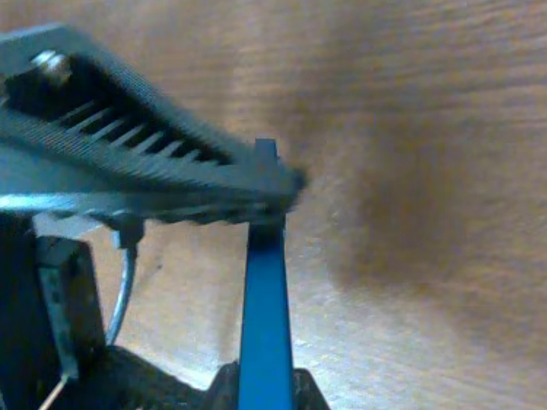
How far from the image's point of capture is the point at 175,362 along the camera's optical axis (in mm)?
276

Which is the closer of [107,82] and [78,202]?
[78,202]

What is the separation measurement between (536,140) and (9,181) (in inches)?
6.34

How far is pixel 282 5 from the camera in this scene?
0.252 m

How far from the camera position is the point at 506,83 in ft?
0.567

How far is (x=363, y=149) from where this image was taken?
0.687 feet

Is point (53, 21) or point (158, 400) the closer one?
point (158, 400)

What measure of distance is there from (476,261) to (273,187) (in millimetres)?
108

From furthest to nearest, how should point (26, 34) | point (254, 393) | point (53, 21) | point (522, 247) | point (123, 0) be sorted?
point (53, 21), point (123, 0), point (522, 247), point (26, 34), point (254, 393)

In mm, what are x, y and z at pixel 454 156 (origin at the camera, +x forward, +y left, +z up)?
(183, -70, 18)

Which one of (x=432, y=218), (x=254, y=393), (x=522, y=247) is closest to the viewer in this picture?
(x=254, y=393)

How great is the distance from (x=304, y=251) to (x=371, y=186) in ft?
0.148

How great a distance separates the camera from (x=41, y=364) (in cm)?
15.2

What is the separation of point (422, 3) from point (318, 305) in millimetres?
138

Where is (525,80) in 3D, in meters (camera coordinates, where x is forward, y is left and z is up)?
(0.169, -0.090, 0.044)

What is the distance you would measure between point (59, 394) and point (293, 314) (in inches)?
4.12

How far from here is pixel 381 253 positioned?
198mm

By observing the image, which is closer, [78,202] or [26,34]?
[78,202]

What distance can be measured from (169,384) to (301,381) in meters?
0.104

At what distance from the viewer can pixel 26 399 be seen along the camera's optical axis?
146mm

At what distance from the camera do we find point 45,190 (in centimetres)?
8.6

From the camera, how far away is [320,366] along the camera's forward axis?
21.0 centimetres

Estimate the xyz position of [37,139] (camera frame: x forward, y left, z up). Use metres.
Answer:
(0.085, 0.042, 0.012)
